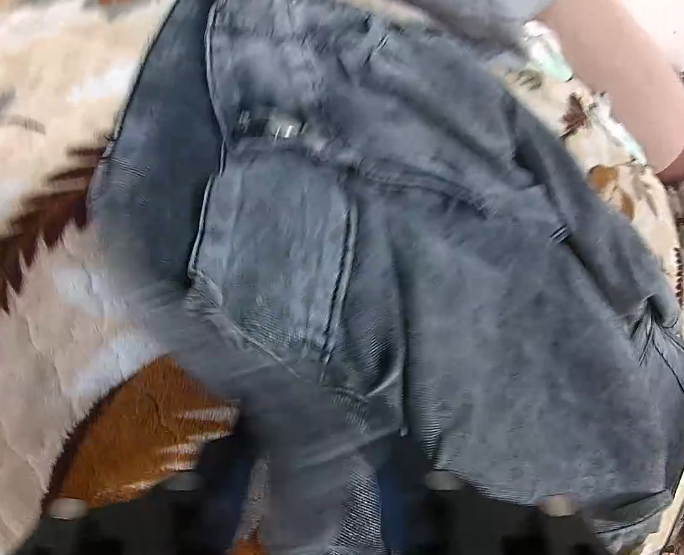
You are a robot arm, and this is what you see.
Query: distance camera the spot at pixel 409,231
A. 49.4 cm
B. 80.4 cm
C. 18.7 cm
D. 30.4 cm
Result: C. 18.7 cm
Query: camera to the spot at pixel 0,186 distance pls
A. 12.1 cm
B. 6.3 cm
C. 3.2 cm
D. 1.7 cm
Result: A. 12.1 cm
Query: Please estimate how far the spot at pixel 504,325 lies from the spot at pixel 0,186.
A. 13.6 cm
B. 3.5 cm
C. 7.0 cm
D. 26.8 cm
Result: D. 26.8 cm
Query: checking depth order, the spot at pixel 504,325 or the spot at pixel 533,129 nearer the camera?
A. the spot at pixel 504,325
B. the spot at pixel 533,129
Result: A. the spot at pixel 504,325
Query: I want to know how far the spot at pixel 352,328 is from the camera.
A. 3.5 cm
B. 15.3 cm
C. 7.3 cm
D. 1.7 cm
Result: B. 15.3 cm
